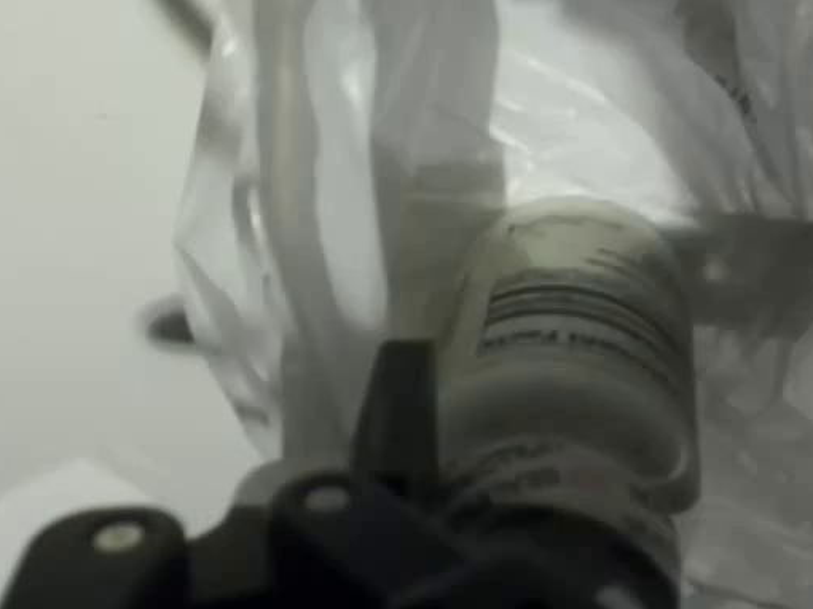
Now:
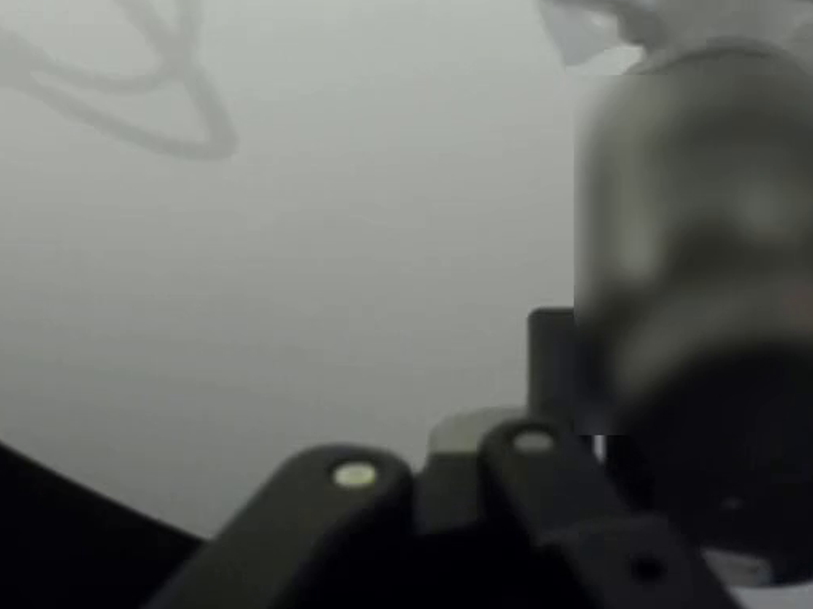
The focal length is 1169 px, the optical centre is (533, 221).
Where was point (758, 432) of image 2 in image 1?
moved
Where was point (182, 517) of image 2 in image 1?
out of view
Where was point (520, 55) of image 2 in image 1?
out of view
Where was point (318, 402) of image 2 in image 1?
out of view
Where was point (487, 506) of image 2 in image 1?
on the gripper
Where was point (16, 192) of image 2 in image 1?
out of view
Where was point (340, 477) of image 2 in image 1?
on the gripper
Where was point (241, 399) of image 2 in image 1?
out of view
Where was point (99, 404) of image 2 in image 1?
out of view
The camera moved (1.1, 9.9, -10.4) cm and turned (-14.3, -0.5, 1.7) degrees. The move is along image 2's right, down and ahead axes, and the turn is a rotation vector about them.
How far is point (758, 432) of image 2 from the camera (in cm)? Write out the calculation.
Same point in image 1: it moved, so can't triangulate
Depth by eye ≈ 13.5 cm
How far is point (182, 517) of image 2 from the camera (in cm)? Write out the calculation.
Same point in image 1: out of view, so can't triangulate
Depth by eye ≈ 62.7 cm
